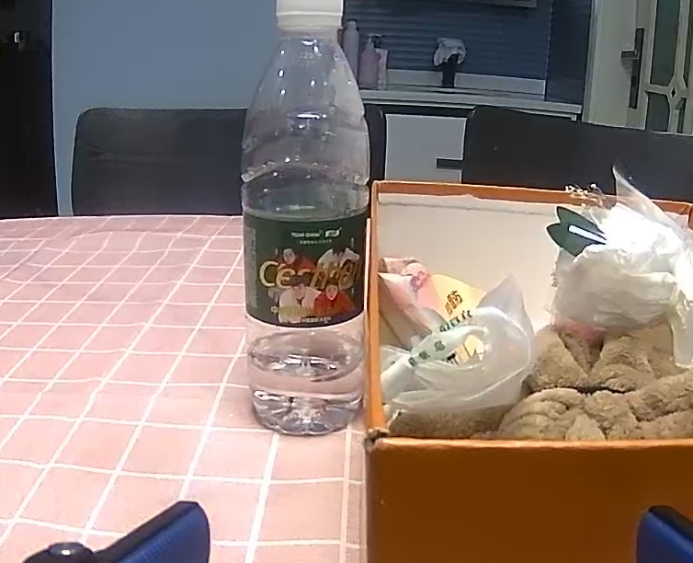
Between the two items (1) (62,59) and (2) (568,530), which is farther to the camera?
(1) (62,59)

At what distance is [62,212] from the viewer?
2116mm

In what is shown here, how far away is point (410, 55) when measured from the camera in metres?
2.447

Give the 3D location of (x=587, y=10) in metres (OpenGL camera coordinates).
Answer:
(0.730, 0.870, -1.957)

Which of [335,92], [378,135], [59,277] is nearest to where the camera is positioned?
[335,92]

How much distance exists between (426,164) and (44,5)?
113.19 inches

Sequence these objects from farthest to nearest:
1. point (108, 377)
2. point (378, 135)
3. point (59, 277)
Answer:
point (378, 135) → point (59, 277) → point (108, 377)

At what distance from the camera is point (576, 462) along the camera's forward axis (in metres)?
0.139

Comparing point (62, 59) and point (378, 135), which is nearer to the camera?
point (378, 135)

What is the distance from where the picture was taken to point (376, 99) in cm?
207.9

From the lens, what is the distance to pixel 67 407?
1.202 ft

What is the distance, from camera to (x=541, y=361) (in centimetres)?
26.7

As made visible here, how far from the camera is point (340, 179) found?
31.1 cm

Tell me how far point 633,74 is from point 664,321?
6.108 feet

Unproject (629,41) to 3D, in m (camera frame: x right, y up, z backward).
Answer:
(0.817, 0.734, -1.846)

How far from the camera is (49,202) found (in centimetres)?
345.3

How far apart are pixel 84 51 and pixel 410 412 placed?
2.067 meters

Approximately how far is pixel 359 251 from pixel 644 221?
13.4 centimetres

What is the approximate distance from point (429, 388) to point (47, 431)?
0.223m

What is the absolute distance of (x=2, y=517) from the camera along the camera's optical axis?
10.72 inches

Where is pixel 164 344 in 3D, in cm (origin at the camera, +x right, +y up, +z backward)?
(-12.2, -4.0, -44.6)

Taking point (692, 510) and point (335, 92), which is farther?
point (335, 92)

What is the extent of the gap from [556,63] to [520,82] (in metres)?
0.169
